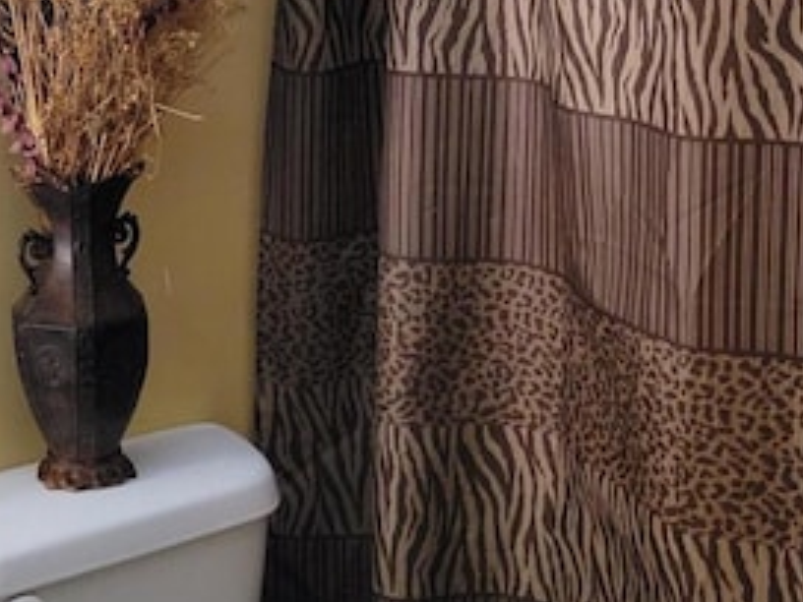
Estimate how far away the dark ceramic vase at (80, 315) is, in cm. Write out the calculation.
Edges: (72, 183), (90, 490)
Physical size ≈ 31.2 cm
Size in the image = √((90 - 72)² + (490 - 183)²) = 308 px
Focal length ≈ 1880 px
Distance = focal length · physical size / size in the image = 1880 · 31.2 / 308 = 190.4 cm
